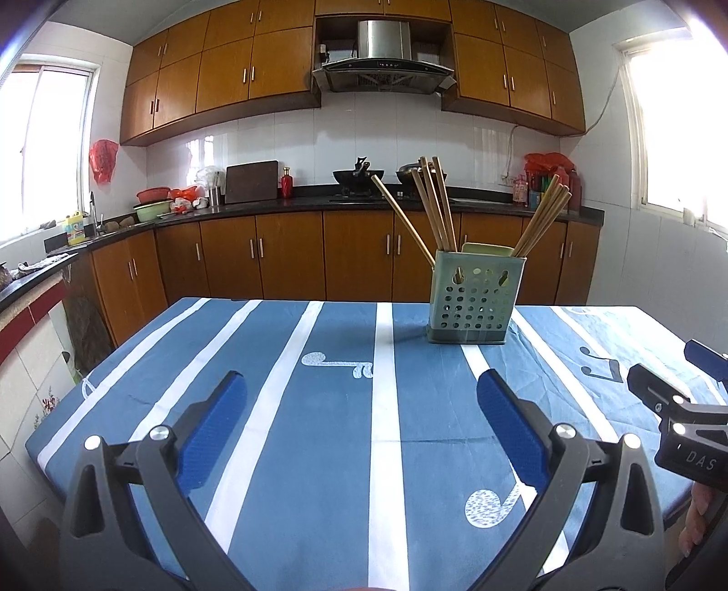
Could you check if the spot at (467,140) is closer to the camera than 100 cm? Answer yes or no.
No.
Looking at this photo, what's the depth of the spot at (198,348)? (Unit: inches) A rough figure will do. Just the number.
15
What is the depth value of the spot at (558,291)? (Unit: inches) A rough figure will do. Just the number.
62
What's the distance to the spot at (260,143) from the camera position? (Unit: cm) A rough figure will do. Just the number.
174
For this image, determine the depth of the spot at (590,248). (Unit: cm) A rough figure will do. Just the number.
146
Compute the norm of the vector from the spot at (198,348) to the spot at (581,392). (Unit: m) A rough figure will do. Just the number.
0.56
